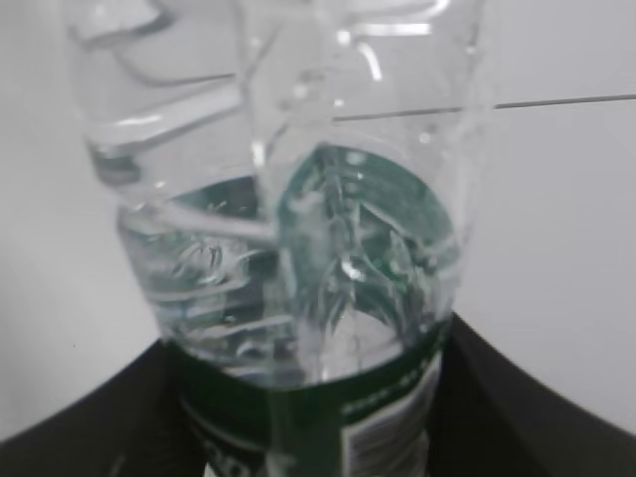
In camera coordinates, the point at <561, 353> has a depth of 13 in.
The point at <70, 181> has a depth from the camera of 10 in.
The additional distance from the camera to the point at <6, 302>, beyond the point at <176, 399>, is 5 in.
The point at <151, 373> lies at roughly 3 in from the camera.
